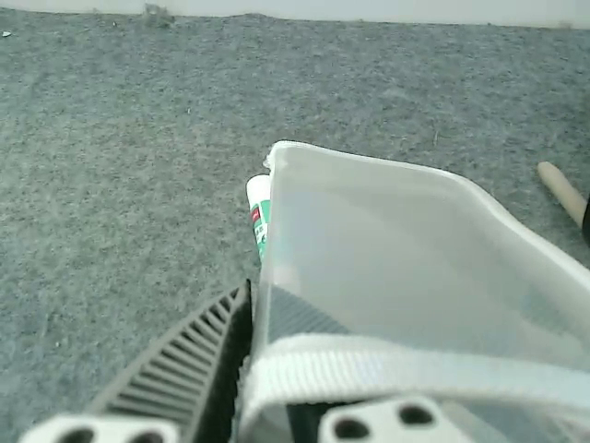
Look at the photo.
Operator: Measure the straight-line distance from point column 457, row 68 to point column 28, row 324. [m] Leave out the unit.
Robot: 0.407
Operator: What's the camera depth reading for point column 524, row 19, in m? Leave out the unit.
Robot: 0.465
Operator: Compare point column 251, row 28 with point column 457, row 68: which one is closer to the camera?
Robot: point column 457, row 68
